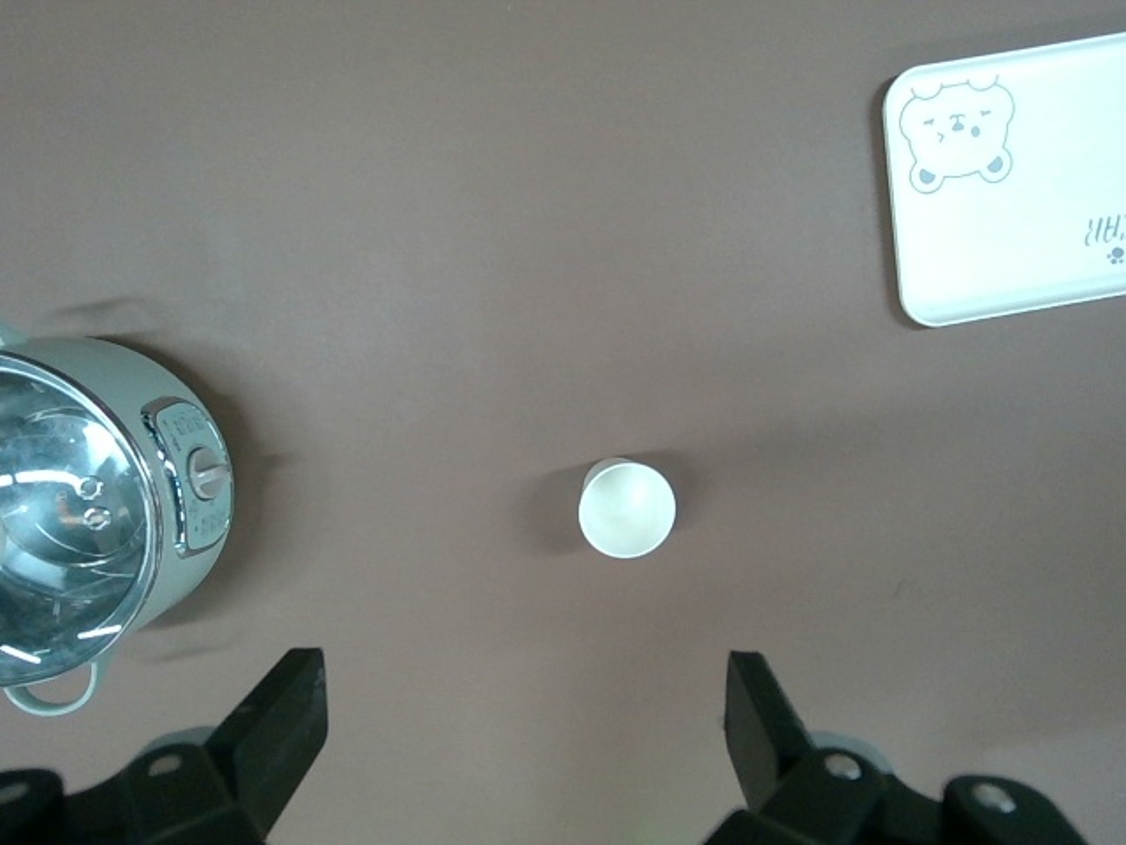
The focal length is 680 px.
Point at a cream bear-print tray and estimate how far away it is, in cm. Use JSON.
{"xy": [1058, 291], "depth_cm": 61.6}
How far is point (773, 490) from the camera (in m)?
0.631
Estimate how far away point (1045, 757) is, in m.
0.686
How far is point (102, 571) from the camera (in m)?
0.553
